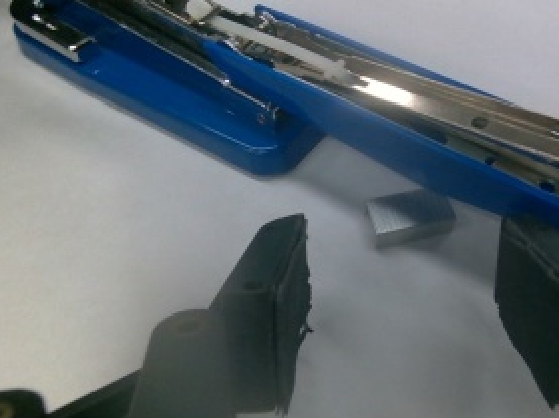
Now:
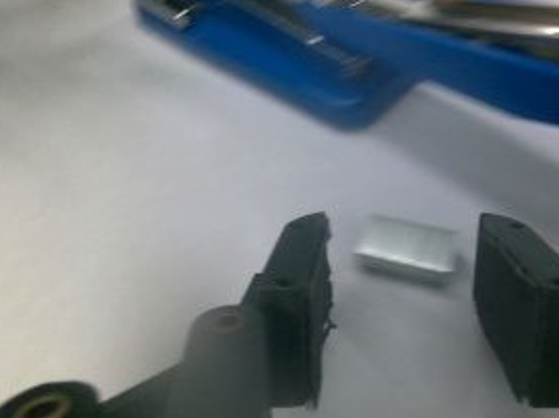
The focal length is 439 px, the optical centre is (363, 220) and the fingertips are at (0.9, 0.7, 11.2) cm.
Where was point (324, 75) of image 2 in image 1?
[239, 119]
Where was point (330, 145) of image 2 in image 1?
[249, 190]
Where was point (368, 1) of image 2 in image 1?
[284, 53]
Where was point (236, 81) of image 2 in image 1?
[143, 118]
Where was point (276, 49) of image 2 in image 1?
[185, 89]
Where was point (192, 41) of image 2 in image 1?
[90, 75]
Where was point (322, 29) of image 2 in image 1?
[237, 73]
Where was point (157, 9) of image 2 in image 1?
[46, 39]
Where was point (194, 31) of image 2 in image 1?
[93, 63]
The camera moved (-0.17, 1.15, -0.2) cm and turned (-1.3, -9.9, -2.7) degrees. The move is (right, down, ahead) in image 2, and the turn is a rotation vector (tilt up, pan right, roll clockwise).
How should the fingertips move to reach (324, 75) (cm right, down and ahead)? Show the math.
Match in image 1: (239, 119)
Lens distortion: small
Corrected for the turn = (239, 119) rotated by (1.3, 9.9, 2.7) degrees = (322, 108)
Parallax in y = 108 - 75 = 33 px
Pixels from centre = 108 - 220 = -112 px
Depth = (focal length * move down - pixels from centre * move ahead) / parallax = (439 * 1.15 - (-112) * (-0.2)) / 33 = (504.85 - 22.4) / 33 = 482.45 / 33 = 14.6 cm
Right of the camera = (x - centre x) * depth / focal length = (324 - 363) * 14.6 / 439 = -1.3 cm
Down from the camera = (y - centre y) * depth / focal length = (75 - 220) * 14.6 / 439 = -4.8 cm
From the fingertips = (right, down, depth) - fingertips = (-1.3, -4.8, 14.6) - (0.9, 0.7, 11.2) = (-2.2, -5.5, 3.4) cm
Between the fingers? no
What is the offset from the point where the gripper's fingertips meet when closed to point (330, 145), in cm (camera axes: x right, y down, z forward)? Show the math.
Match in image 1: (249, 190)
Lens distortion: small
Corrected for the turn = (249, 190) rotated by (1.3, 9.9, 2.7) degrees = (329, 178)
Parallax in y = 178 - 145 = 33 px
Pixels from centre = 178 - 220 = -42 px
Depth = (focal length * move down - pixels from centre * move ahead) / parallax = (439 * 1.15 - (-42) * (-0.2)) / 33 = (504.85 - 8.4) / 33 = 496.45 / 33 = 15.0 cm
Right of the camera = (x - centre x) * depth / focal length = (330 - 363) * 15.0 / 439 = -1.1 cm
Down from the camera = (y - centre y) * depth / focal length = (145 - 220) * 15.0 / 439 = -2.6 cm
From the fingertips = (right, down, depth) - fingertips = (-1.1, -2.6, 15.0) - (0.9, 0.7, 11.2) = (-2.0, -3.3, 3.8) cm
Between the fingers? no
